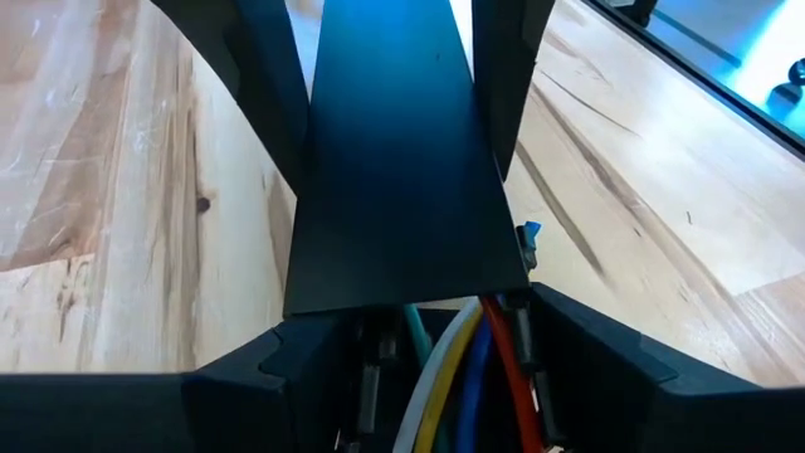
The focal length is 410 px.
**to point at the black strip at [781, 134] how must the gripper move in left right and up down
Give it in centimeters. Roughly is fine. Just the number. Count left and down as positive.**
-18, -3

**How far does the hand need to go straight ahead to be even with the black strip at [781, 134] in centimeters? Roughly is fine. Just the number.**
11

